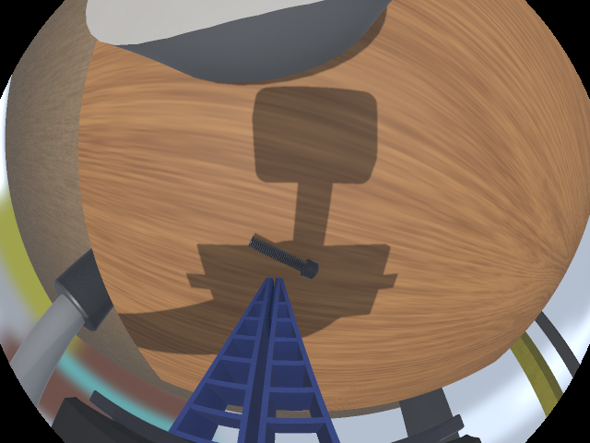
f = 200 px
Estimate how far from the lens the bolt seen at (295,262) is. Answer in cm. I'd estimate 9.4cm.
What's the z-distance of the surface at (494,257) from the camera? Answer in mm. 105mm.
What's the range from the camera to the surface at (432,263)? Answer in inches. Around 4.1in.
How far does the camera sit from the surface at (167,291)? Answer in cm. I'd say 11.4cm.
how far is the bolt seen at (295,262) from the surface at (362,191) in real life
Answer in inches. approx 1.8in
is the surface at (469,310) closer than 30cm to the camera Yes.
